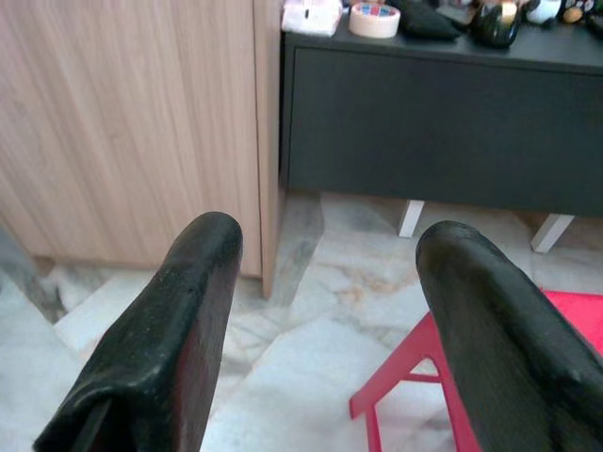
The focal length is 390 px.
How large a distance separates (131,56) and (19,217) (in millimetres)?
486

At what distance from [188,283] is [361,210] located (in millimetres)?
1109

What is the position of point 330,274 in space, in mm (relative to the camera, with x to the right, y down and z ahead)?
(69, 125, 982)

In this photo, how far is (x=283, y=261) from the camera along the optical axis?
1.00m

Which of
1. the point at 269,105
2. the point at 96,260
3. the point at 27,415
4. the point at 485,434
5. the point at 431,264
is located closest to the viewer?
the point at 485,434

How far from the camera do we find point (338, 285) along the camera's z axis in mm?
960

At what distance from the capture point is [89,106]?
0.59 meters

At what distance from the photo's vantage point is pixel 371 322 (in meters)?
0.89

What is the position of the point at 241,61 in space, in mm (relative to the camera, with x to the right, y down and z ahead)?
(-84, -225, 518)

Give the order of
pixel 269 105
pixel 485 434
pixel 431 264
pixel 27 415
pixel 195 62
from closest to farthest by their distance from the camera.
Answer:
pixel 485 434 → pixel 431 264 → pixel 195 62 → pixel 269 105 → pixel 27 415

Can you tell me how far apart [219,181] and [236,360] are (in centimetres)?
38.9

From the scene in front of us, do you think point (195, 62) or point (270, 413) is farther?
point (270, 413)

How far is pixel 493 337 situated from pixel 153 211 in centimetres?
75.0

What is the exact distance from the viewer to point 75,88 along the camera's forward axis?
0.57 meters

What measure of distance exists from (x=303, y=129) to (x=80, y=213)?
1.574 ft

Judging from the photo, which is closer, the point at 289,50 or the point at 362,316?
the point at 289,50

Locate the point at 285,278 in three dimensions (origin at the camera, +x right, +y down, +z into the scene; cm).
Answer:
(-4.4, 13.2, 96.4)

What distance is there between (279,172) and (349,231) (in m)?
0.34

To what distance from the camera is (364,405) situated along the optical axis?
669mm

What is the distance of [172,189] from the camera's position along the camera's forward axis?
697 mm

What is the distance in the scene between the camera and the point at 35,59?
1.773 ft

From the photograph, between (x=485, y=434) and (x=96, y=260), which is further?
(x=96, y=260)

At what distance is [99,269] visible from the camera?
95.0cm
